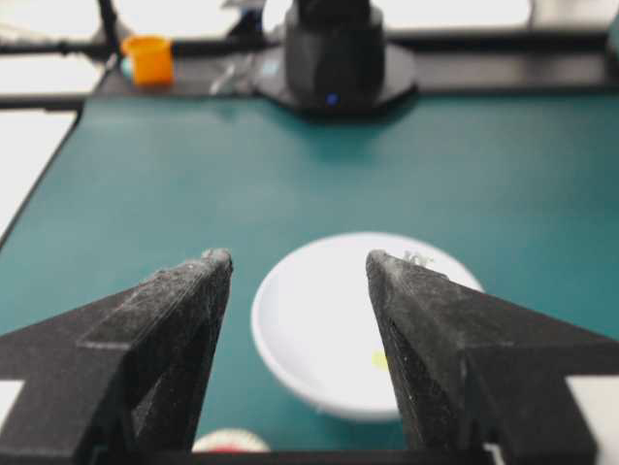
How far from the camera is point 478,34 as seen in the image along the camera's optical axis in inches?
36.07

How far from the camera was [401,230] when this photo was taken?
589mm

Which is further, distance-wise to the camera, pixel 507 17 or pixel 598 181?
pixel 507 17

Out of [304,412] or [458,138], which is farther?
[458,138]

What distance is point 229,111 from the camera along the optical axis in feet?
2.614

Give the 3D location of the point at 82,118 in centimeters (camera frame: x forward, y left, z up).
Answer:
(79.4, 28.5, 14.3)

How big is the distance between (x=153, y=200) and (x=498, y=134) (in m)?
0.394

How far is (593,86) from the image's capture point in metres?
0.807

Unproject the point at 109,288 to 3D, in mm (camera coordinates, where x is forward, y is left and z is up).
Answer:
(538, 171, -48)

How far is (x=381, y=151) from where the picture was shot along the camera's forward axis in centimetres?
70.4

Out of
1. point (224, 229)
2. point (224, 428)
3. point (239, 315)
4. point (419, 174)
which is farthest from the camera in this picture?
point (419, 174)

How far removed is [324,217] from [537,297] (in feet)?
0.677

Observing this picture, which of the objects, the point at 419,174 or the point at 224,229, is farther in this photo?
the point at 419,174

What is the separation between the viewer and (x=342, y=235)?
0.585 metres

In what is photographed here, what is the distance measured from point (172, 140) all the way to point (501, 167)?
0.373 metres

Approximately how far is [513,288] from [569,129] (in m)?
0.297

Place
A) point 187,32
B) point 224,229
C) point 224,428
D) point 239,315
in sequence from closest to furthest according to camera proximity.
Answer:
point 224,428, point 239,315, point 224,229, point 187,32

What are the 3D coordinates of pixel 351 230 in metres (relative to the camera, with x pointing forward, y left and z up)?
(0.591, -0.040, 0.002)

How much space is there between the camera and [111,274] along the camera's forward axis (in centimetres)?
55.4

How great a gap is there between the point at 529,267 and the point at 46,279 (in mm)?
420

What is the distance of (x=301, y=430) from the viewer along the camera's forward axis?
424mm

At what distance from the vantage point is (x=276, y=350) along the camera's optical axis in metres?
0.408

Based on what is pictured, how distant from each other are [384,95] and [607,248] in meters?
0.323
